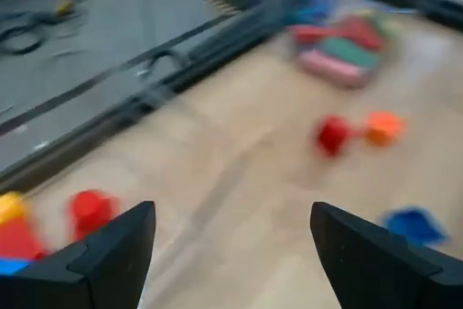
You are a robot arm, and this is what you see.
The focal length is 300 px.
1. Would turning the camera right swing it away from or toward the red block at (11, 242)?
Away from.
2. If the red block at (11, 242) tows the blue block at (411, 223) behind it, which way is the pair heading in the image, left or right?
Left.
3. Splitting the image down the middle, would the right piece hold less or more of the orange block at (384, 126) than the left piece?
More.
